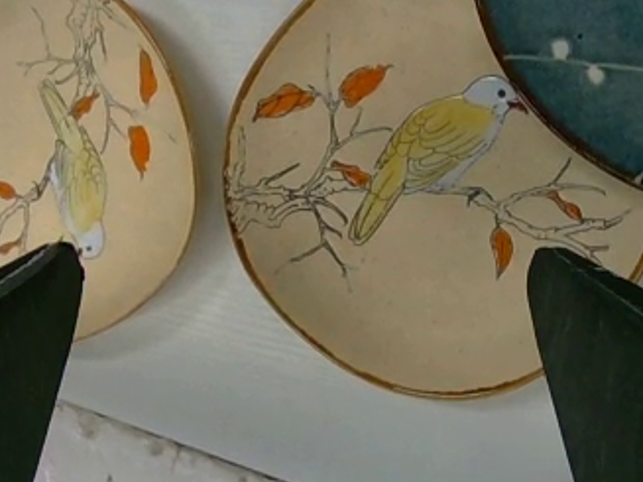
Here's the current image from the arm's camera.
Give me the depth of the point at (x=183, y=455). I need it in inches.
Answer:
The distance between the lens and the point at (x=183, y=455) is 17.3in.
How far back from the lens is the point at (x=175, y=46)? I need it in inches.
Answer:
In camera coordinates, the point at (x=175, y=46) has a depth of 16.1in.
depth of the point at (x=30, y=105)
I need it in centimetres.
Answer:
From the lens, the point at (x=30, y=105) is about 43.7cm away.
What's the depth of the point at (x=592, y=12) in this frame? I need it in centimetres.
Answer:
Measured from the camera, the point at (x=592, y=12) is 30.2cm away.
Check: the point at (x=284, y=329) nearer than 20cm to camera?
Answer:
nope
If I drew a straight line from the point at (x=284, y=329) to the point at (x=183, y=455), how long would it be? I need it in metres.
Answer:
The Euclidean distance from the point at (x=284, y=329) to the point at (x=183, y=455) measures 0.096m.
